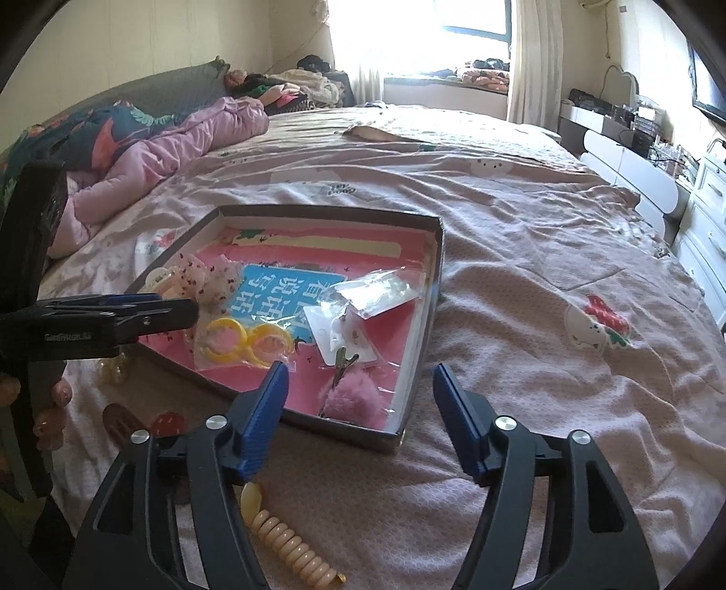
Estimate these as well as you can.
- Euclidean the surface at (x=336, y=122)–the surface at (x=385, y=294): 110.7 centimetres
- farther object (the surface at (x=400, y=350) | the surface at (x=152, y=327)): The surface at (x=400, y=350)
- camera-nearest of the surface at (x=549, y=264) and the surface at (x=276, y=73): The surface at (x=549, y=264)
